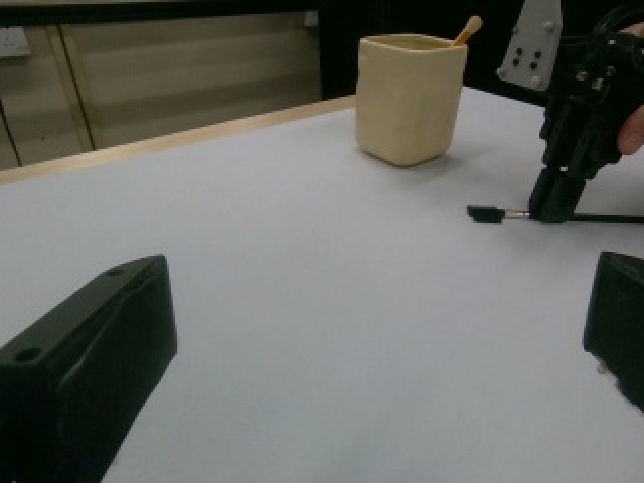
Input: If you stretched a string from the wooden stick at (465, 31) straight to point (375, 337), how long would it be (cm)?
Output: about 30.4 centimeters
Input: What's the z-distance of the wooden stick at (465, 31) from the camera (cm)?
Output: about 39.1 centimeters
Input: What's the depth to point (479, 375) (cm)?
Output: about 22.0 centimeters
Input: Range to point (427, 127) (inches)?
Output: about 16.3 inches
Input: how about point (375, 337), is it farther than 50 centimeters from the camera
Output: nope
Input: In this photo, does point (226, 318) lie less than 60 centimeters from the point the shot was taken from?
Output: yep
